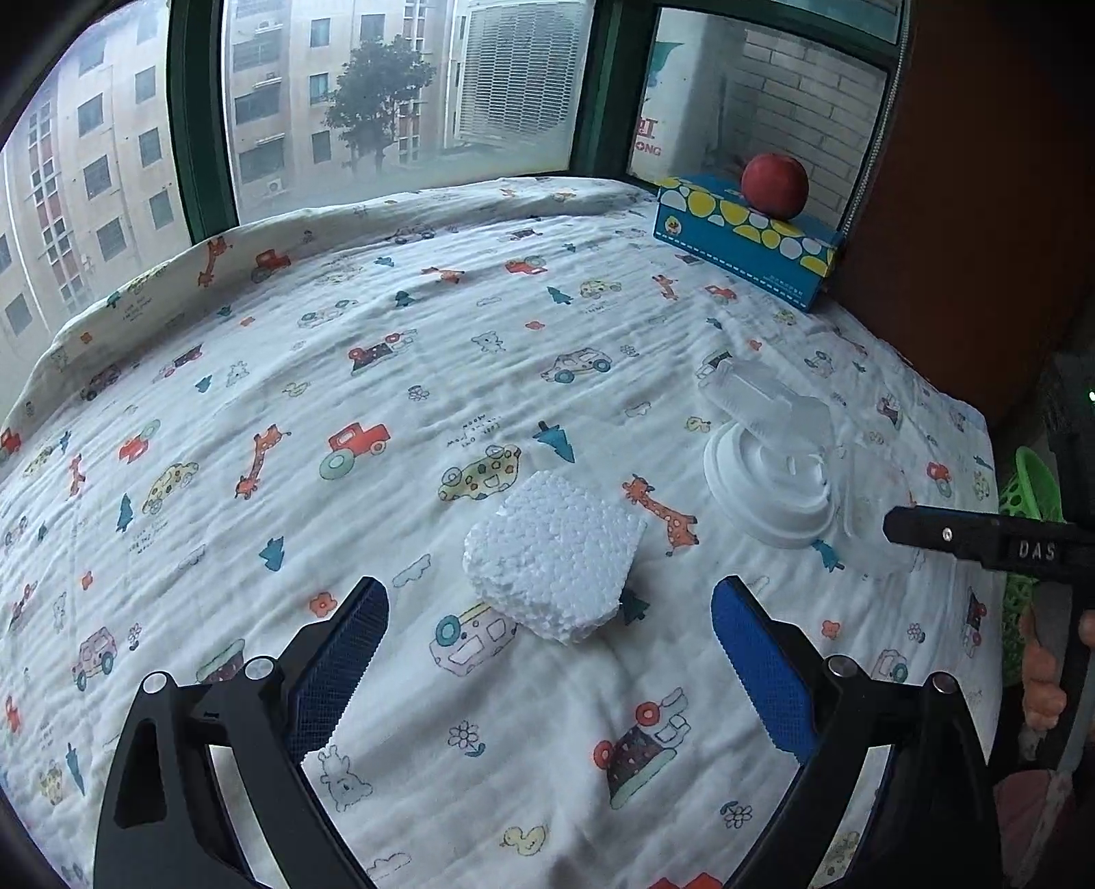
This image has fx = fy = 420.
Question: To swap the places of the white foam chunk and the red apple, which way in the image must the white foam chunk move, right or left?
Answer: right

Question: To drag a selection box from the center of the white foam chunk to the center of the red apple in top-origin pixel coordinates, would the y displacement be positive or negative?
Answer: negative

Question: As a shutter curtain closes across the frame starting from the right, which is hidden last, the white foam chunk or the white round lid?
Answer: the white foam chunk

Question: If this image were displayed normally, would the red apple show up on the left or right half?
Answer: right

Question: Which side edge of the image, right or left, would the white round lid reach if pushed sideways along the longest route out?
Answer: left

